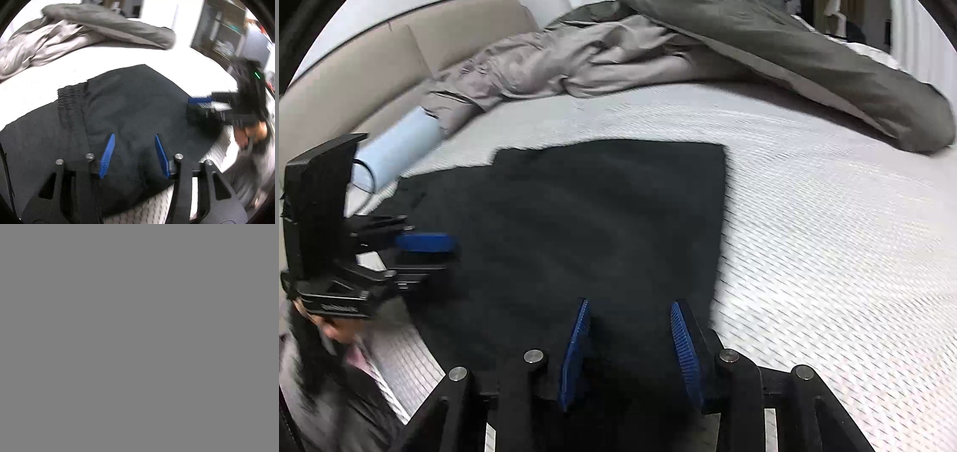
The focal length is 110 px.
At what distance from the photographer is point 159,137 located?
108 mm

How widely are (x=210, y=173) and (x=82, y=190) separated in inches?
3.33

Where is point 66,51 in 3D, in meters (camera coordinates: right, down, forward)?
(-0.371, -0.321, 0.405)

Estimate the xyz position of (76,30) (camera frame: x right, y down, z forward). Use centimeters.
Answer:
(-31.5, -42.8, 36.8)

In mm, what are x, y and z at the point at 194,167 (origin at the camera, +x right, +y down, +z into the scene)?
(44, 41, 62)

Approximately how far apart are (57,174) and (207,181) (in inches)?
4.08

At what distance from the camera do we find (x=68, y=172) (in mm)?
58

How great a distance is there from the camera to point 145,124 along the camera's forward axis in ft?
0.577

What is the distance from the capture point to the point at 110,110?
7.36 inches

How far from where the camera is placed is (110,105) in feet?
0.634

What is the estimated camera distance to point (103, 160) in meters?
0.076

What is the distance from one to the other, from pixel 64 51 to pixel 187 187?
2.130ft

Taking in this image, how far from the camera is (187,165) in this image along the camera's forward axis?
0.200 feet

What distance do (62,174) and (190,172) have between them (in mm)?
89

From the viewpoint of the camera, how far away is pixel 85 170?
6.0cm

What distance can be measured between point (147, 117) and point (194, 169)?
132 millimetres

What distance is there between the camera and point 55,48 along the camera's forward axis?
355 mm
